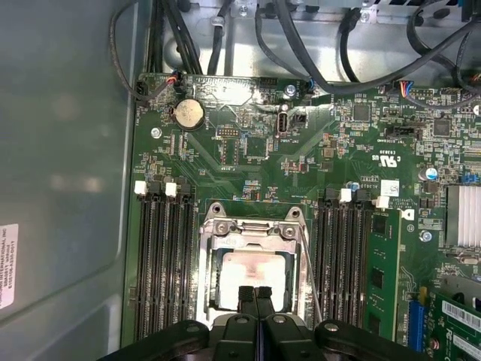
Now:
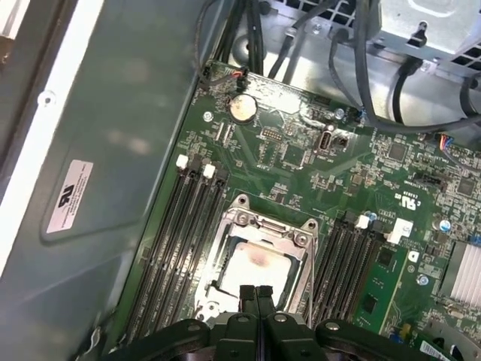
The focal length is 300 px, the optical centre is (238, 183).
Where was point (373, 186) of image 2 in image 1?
[346, 154]
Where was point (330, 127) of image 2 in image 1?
[284, 107]
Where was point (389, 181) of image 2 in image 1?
[362, 145]
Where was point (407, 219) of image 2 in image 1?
[392, 178]
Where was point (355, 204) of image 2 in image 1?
[334, 178]
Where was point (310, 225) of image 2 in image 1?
[293, 214]
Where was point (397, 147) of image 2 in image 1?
[360, 107]
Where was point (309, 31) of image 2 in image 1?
[236, 16]
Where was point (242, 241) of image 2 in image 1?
[228, 252]
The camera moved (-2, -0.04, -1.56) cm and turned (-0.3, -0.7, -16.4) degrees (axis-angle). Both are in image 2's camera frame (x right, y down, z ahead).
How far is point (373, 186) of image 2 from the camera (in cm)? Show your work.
Same point in image 1: (346, 154)
Lens distortion: small
With the camera's turn undone = (346, 154) rotated by (0.3, 0.7, 16.4) degrees = (354, 185)
Parallax in x = 354 - 373 = -19 px
Pixels from centre = 354 - 238 = 116 px
Depth = (focal length · move right - pixels from centre · move ahead) / parallax = (300 · (-2) - 116 · (-1.56)) / (-19) = (-600 - (-180.96)) / (-19) = -419.04 / (-19) = 22.1 cm
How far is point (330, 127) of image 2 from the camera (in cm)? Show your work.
Same point in image 1: (284, 107)
Lens distortion: small
With the camera's turn undone = (284, 107) rotated by (0.3, 0.7, 16.4) degrees = (308, 122)
Parallax in x = 308 - 330 = -22 px
Pixels from centre = 308 - 238 = 70 px
Depth = (focal length · move right - pixels from centre · move ahead) / parallax = (300 · (-2) - 70 · (-1.56)) / (-22) = (-600 - (-109.2)) / (-22) = -490.8 / (-22) = 22.3 cm
